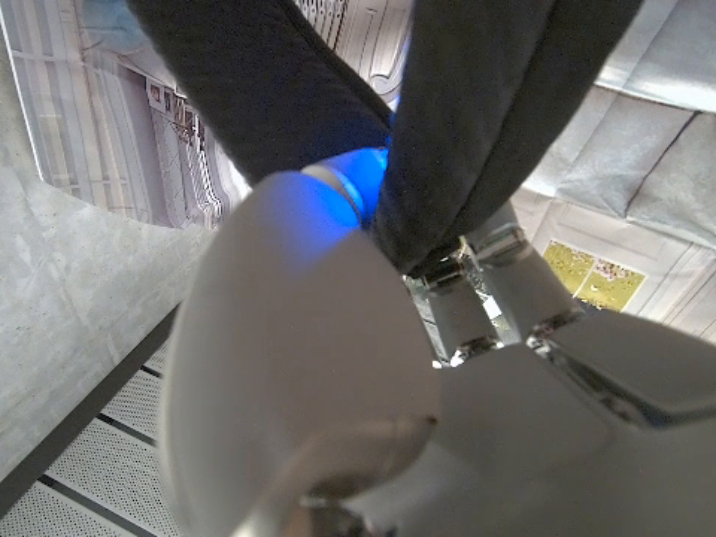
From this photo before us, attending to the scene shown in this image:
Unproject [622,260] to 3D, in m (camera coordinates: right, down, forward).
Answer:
(0.420, -0.010, 0.569)

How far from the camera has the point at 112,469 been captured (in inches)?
37.17

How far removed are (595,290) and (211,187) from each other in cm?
73.6

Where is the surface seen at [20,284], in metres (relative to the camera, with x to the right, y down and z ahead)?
(-0.861, 0.037, 0.772)

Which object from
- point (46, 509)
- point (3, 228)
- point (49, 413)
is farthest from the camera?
point (49, 413)

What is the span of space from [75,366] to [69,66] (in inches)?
32.78

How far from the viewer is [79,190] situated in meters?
0.769

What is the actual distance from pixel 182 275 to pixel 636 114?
151.5 centimetres

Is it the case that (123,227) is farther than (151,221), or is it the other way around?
(123,227)

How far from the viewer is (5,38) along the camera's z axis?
566 mm

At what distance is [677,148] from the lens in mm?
514

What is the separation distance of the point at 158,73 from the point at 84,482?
3.532 ft

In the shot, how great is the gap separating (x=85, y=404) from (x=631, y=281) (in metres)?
1.525

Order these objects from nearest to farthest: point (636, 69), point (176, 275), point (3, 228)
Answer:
point (636, 69) → point (3, 228) → point (176, 275)

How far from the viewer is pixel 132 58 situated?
24.25 inches

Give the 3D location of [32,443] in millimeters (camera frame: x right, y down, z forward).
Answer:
(-1002, 495, 913)

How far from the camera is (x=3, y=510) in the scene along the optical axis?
81.4 cm

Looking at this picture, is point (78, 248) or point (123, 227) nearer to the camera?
point (78, 248)

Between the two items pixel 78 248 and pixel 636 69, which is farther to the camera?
pixel 78 248

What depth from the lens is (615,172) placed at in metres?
0.549

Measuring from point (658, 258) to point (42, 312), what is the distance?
138.4cm

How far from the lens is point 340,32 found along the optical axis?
500mm

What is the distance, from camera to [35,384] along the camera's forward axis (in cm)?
87.6
